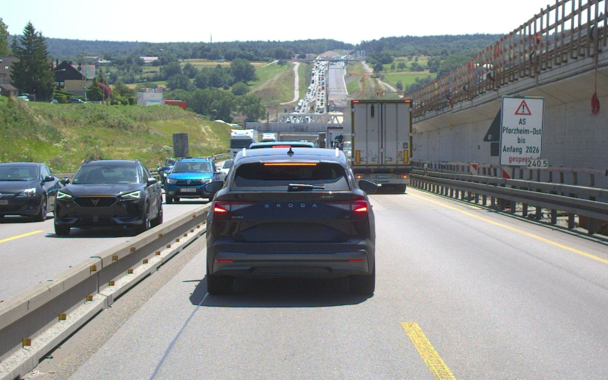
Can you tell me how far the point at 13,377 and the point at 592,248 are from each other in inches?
590

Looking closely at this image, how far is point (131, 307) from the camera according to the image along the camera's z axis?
1333 centimetres

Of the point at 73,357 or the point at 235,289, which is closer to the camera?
the point at 73,357

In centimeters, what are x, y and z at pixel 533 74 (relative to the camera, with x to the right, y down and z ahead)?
(860, -430, 4994)

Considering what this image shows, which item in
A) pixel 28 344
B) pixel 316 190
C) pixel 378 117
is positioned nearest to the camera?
pixel 28 344

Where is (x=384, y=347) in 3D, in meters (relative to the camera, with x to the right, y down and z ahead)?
(0.64, 1.24, 10.62)

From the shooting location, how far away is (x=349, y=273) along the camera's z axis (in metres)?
13.5

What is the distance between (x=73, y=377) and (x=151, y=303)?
4.54 metres

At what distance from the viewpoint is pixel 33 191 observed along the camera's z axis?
33.0 metres

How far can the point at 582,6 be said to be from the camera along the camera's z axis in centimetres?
3974

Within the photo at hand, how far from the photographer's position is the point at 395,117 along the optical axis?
56385 mm

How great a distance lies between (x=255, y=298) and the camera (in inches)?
552

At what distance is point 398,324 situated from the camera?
12037 mm

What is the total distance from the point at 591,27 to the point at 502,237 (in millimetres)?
16104

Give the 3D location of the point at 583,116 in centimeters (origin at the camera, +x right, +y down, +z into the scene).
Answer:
(963, -252, 4604)

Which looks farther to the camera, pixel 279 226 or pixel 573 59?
pixel 573 59

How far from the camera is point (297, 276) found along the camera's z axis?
44.4 ft

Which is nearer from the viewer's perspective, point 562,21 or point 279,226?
point 279,226

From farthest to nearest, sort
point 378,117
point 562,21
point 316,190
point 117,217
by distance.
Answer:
point 378,117 > point 562,21 > point 117,217 > point 316,190

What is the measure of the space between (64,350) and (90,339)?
24.9 inches

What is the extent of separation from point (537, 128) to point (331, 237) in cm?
2548

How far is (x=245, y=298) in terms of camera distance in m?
14.0

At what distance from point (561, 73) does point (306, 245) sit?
32.6 metres
